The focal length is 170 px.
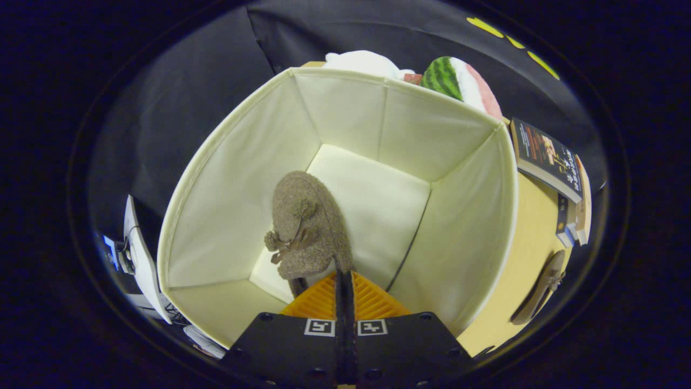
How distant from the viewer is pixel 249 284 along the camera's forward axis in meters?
0.177

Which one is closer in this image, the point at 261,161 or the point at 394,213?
the point at 261,161

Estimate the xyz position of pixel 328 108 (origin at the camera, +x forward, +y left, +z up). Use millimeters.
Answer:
(157, 23, 106)

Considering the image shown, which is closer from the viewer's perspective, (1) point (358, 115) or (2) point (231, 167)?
(2) point (231, 167)

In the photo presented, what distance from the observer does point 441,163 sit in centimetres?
16.6

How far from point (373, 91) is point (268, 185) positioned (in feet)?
0.492

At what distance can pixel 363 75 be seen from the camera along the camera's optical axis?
0.337 feet

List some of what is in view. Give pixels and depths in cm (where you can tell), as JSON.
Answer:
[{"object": "yellow table", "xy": [532, 227]}, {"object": "cream fabric storage box", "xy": [345, 108], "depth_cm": 14.8}, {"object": "white panel", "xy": [137, 253]}, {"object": "watermelon-patterned cushion", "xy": [459, 81]}, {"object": "white plush", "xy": [361, 62]}, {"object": "brown fuzzy shoe", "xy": [307, 227]}]

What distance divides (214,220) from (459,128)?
0.223 metres

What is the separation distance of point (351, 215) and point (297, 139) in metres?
0.126

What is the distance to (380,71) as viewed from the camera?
21.8cm

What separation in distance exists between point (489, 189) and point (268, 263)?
25.4cm

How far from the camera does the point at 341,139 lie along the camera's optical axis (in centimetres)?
21.3

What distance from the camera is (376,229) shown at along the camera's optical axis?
0.701 ft

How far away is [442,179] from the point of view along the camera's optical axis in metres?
0.191

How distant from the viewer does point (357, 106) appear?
0.139m

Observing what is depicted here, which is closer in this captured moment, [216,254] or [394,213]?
[216,254]

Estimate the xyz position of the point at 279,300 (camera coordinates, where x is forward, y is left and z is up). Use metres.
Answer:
(0.176, 0.094, -0.156)
